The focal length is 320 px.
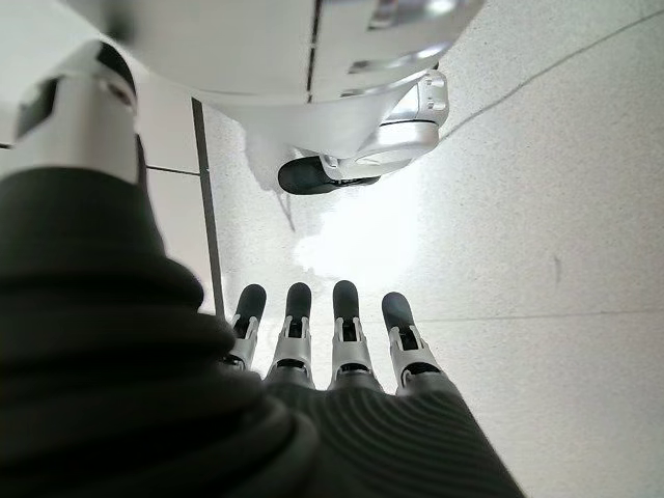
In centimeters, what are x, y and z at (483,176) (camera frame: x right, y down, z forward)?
(31.3, -9.6, 59.3)

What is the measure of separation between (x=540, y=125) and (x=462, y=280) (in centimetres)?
30.3

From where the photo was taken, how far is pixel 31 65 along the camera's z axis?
0.238 m

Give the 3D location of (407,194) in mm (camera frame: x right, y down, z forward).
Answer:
(180, -66, 599)

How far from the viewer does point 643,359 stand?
0.623 m

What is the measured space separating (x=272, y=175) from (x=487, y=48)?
43.0cm

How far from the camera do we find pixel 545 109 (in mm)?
579

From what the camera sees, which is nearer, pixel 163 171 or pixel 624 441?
pixel 163 171

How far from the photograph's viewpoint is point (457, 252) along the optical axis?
1.996 feet

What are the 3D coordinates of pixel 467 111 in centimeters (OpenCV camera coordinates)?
(27.8, -20.9, 58.3)

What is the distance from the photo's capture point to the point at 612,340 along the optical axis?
620 mm

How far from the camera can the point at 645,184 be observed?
0.587 metres

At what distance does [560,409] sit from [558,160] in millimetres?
469

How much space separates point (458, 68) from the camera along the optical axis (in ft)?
1.889

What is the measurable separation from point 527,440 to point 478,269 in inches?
13.81

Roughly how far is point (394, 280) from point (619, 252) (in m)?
0.401

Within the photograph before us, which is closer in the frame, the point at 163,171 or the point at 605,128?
the point at 163,171

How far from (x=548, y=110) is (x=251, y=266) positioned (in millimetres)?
594

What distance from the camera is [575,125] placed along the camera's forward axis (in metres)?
0.580

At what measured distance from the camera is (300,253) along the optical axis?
0.615 metres

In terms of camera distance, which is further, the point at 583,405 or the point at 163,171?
the point at 583,405
